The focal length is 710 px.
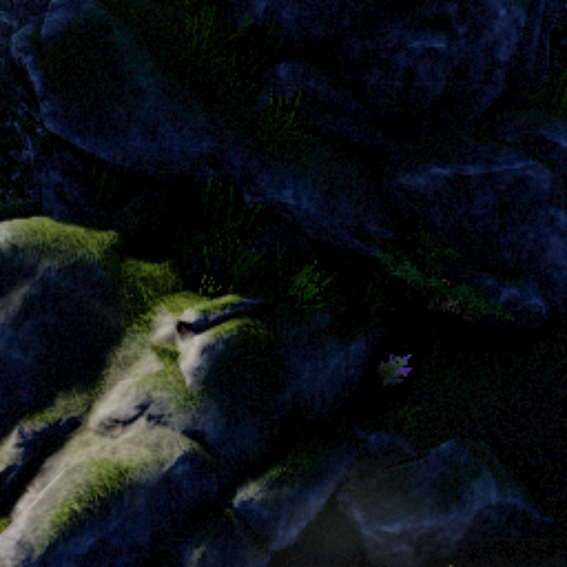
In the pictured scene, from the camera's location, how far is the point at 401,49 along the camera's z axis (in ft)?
37.4

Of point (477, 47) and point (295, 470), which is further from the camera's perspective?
point (477, 47)

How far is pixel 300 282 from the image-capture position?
941 cm

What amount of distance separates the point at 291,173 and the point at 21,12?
6434 millimetres

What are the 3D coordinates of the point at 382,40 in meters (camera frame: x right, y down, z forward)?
(1.54, -3.56, 11.55)

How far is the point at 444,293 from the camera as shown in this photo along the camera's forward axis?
1087 centimetres

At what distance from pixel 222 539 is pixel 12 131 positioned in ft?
29.5

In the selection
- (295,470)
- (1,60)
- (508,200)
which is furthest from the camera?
(1,60)

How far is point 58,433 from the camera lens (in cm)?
815

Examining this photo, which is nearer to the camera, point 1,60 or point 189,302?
point 189,302

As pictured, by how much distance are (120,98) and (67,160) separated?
1245mm

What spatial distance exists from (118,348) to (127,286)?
2.60ft

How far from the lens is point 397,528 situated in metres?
9.24

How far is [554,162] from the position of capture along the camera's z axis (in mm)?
12721

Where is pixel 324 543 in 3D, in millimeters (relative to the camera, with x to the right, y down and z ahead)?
(566, 3635, 9339)

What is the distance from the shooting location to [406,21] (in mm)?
11584

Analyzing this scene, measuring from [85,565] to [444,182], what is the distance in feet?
25.4

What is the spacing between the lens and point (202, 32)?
1083 cm

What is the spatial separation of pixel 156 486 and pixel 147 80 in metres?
5.50

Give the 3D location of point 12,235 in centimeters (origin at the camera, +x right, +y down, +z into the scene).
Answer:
(-300, -44, 831)

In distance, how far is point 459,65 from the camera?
11944 mm

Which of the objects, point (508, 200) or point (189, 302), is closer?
point (189, 302)

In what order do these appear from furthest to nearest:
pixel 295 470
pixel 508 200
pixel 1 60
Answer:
pixel 1 60 → pixel 508 200 → pixel 295 470
